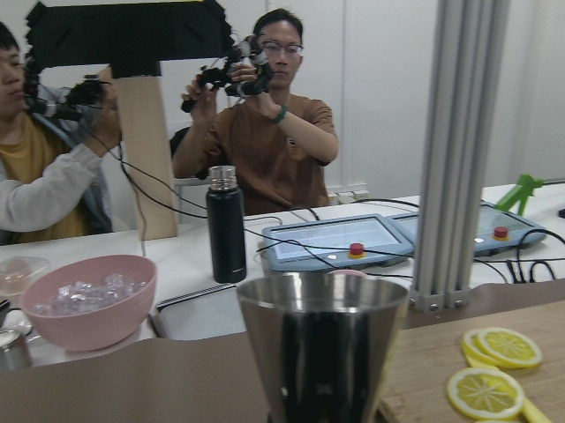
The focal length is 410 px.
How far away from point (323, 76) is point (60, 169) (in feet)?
5.398

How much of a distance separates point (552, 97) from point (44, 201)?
2309mm

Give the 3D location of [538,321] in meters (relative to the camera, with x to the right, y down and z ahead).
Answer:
(0.278, 0.117, 0.446)

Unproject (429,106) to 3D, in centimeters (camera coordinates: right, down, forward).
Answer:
(15.3, -11.3, 42.9)

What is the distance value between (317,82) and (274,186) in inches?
42.56

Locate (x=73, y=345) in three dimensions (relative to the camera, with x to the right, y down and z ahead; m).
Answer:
(-0.299, 0.189, 0.585)

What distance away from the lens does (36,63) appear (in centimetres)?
89.3

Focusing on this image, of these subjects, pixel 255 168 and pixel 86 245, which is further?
pixel 255 168

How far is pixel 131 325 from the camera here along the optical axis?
2.004ft

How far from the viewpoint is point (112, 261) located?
0.722 metres

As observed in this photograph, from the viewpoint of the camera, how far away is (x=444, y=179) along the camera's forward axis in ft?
1.456

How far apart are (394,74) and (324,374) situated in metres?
2.503

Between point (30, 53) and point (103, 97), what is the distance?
0.586 ft

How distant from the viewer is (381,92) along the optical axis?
2434 mm

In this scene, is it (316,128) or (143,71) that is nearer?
(143,71)

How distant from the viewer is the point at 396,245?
85.4 cm

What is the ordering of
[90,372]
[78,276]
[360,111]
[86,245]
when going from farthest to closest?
[360,111] > [86,245] > [78,276] > [90,372]

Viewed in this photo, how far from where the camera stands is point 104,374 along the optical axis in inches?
16.77

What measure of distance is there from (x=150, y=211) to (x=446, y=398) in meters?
0.830

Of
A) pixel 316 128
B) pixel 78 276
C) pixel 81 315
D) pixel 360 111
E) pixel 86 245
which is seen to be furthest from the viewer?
pixel 360 111

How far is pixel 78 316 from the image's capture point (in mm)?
548

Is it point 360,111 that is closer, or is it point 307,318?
point 307,318

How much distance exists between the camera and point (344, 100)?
2388 millimetres
